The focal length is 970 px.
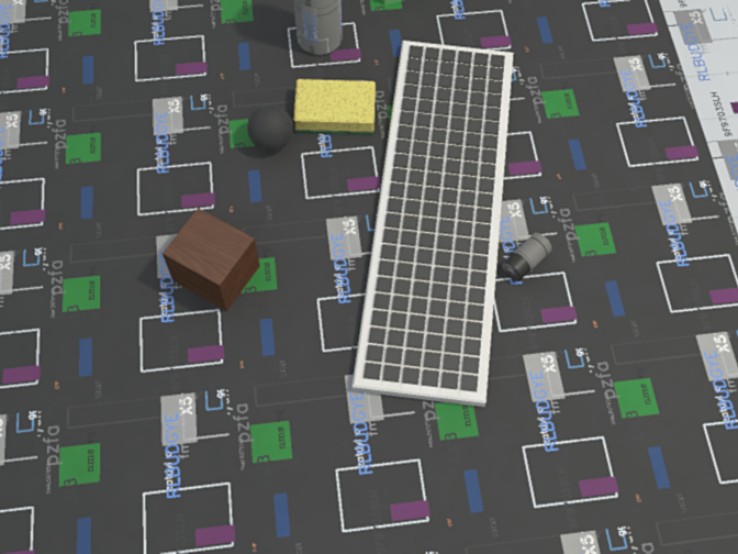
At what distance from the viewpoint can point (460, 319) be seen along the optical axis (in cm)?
97.6

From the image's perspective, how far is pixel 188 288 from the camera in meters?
1.001

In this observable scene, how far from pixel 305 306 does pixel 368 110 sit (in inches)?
9.33

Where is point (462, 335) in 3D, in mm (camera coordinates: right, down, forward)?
(94, 59, 968)

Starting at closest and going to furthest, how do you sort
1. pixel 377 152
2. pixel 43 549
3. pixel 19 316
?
1. pixel 43 549
2. pixel 19 316
3. pixel 377 152

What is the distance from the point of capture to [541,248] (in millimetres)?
1002

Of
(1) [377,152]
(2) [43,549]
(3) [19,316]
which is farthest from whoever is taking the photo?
(1) [377,152]

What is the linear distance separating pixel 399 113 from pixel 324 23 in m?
0.132

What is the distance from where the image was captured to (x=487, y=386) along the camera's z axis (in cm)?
95.9

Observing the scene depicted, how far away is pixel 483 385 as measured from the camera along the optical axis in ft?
3.098

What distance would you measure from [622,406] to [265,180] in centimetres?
44.5

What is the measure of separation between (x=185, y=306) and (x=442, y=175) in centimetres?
30.5

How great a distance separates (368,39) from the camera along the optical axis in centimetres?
115.6

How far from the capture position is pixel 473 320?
0.976m

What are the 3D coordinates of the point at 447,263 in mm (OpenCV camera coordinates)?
(81, -14, 1001)

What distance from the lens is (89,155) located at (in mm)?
1079

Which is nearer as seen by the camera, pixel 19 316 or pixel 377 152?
pixel 19 316

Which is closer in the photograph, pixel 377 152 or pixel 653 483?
pixel 653 483

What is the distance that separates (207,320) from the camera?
0.989 metres

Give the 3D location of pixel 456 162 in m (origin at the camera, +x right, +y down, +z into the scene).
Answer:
(0.095, -0.125, 1.058)

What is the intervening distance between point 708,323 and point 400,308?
318 mm

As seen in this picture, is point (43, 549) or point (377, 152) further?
point (377, 152)

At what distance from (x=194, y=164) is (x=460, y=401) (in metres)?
0.395
